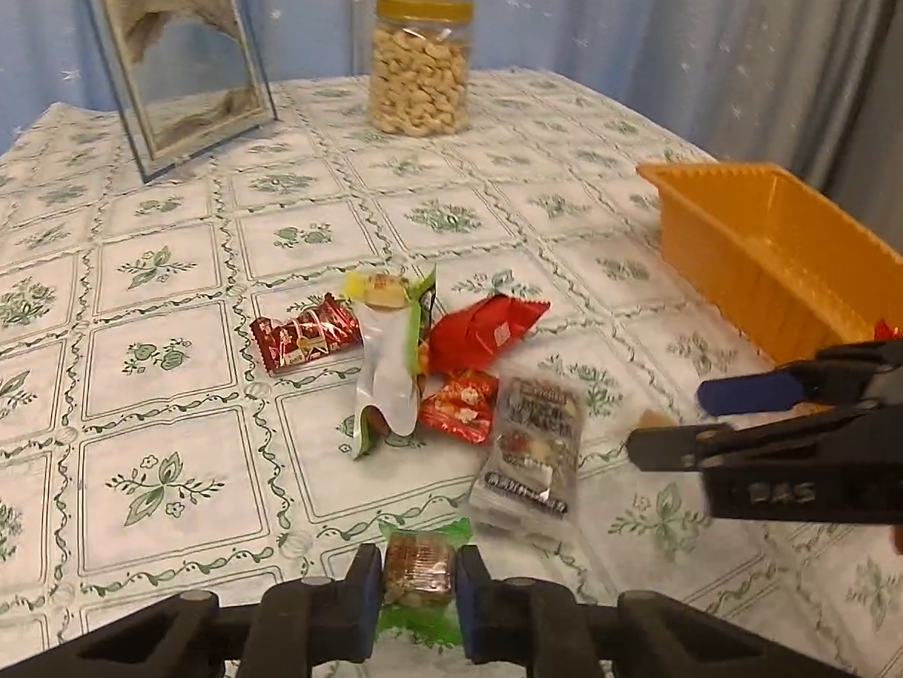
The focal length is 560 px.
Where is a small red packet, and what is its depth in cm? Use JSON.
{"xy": [457, 410], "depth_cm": 23.9}
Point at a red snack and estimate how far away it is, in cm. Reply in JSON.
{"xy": [322, 329], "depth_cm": 26.8}
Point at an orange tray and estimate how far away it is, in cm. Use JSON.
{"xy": [775, 282], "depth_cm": 26.2}
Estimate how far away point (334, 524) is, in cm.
21.3
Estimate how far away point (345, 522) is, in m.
0.214
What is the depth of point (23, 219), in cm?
35.9
